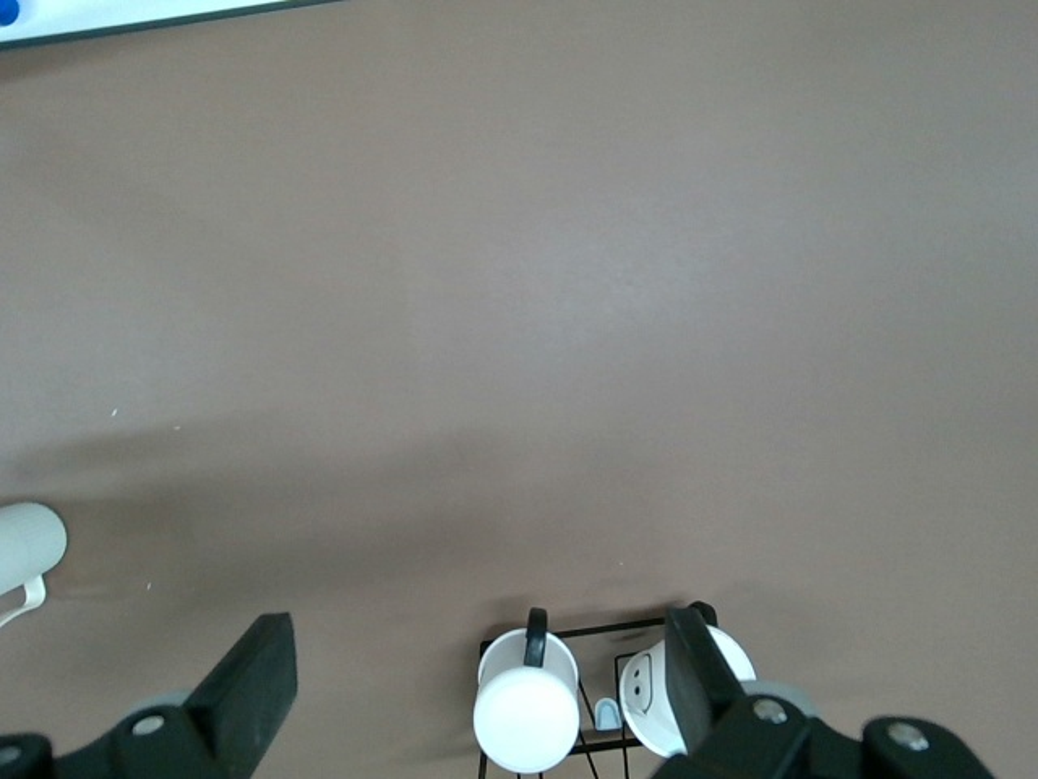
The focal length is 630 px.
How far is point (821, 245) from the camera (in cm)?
62.0
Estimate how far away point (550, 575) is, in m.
0.648
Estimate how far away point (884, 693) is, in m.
0.657
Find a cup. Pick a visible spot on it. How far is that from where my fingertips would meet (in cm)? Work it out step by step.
Where the fingertips would meet: pixel (481, 620), depth ≈ 16.4 cm
Cup: pixel (524, 714), depth ≈ 51.1 cm
Forward = object depth − fingertip depth = 51.1 − 16.4 = 34.7 cm
Right of the fingertips ≈ 1.2 cm
Down from the fingertips ≈ 20.5 cm
Total distance = √(forward² + right² + down²) = √(34.7² + 1.2² + 20.5²) = 40.3 cm
